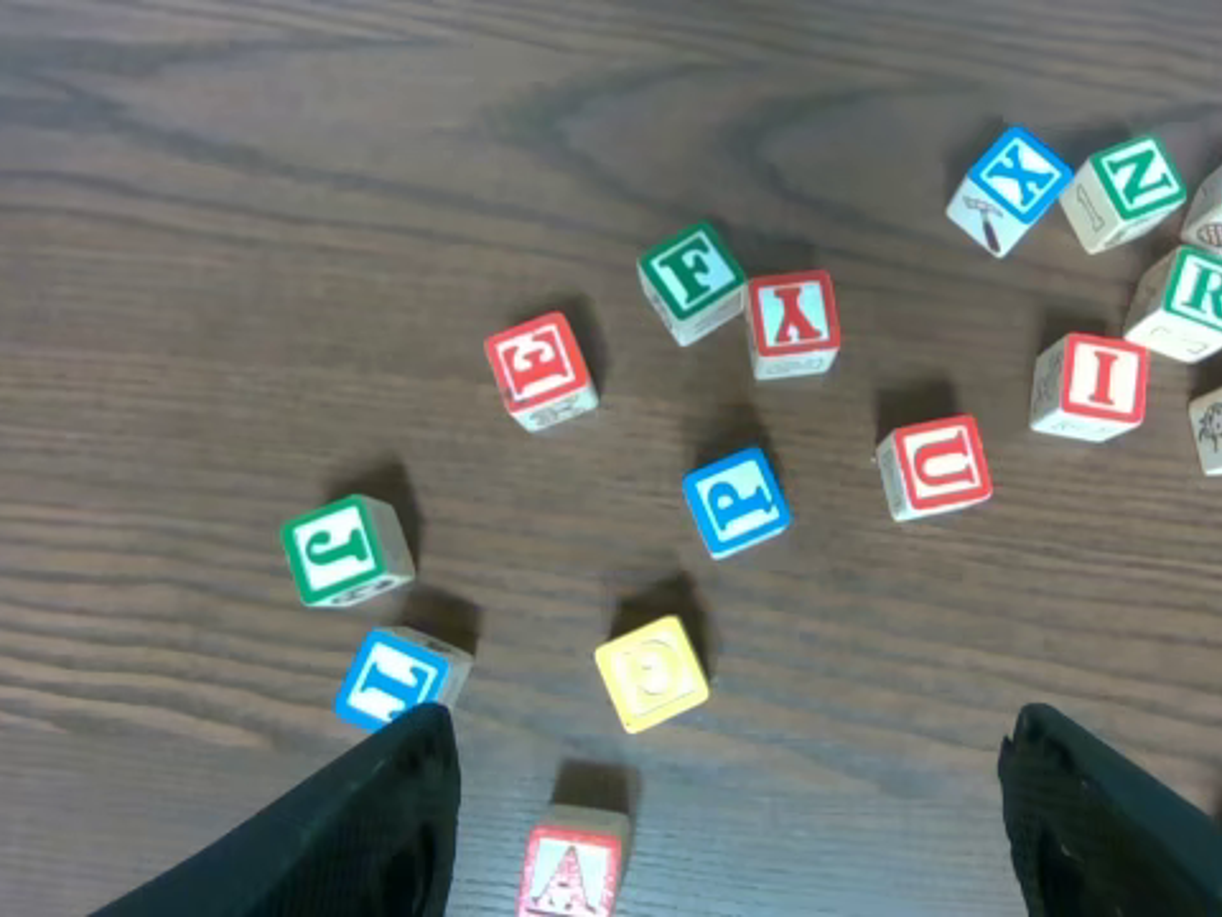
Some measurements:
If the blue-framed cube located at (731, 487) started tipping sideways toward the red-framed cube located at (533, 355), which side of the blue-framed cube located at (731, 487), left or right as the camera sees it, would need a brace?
left
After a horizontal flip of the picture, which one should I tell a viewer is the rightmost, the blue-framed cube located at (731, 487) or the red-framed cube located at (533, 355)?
the red-framed cube
